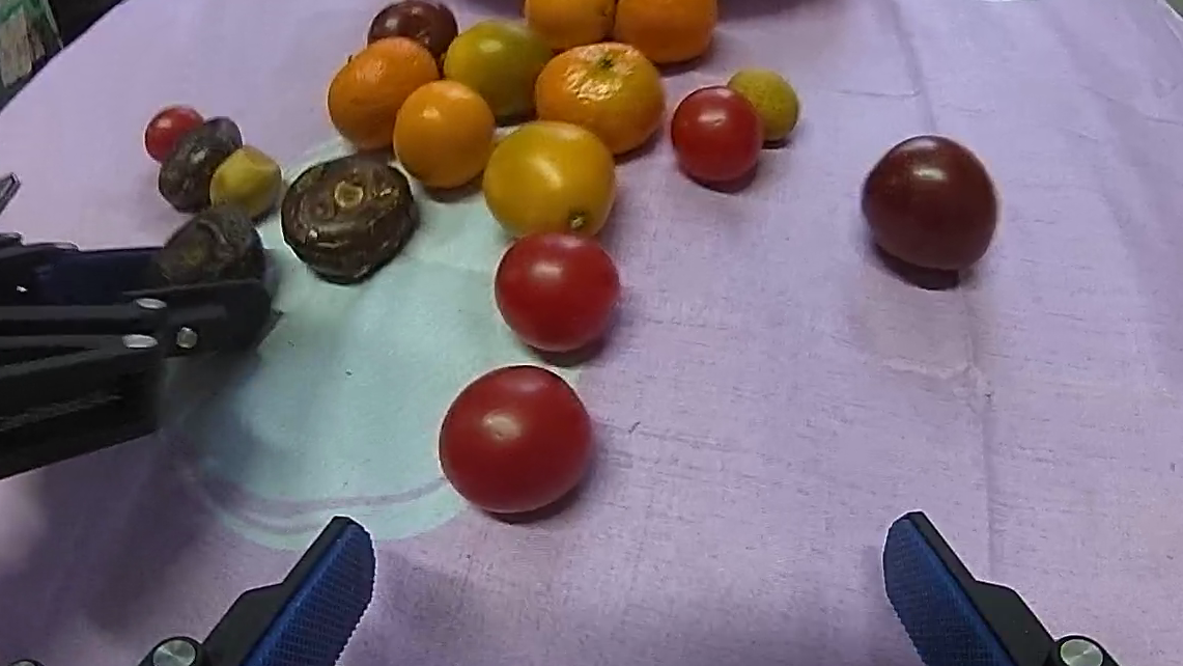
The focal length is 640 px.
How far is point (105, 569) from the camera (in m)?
0.125
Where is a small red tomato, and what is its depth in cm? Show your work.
Location: (514, 442)
Opposite edges: (462, 495), (570, 388)
Size in pixels = sqrt((570 - 462)^2 + (495 - 388)^2) = 152 px
Real size: about 3.2 cm
Distance from the camera = focal length * real size / size in pixels = 640 * 3.2 / 152 = 13.5 cm
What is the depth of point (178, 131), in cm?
21.8
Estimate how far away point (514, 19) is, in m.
0.276
